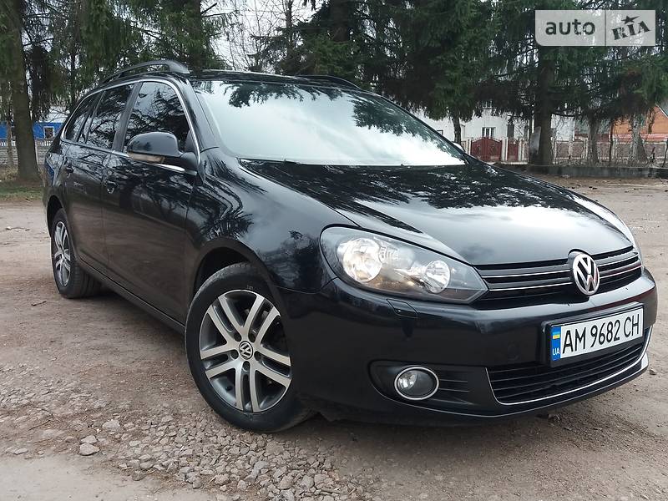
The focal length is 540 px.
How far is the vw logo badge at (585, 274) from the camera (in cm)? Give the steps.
Opposite edges: (581, 252), (590, 296)
Real span ~ 14.9 cm
Span in pixels = sqrt((590 - 581)**2 + (296 - 252)**2) = 45 px
Depth = focal length * real span / span in pixels = 540 * 14.9 / 45 = 178.8 cm
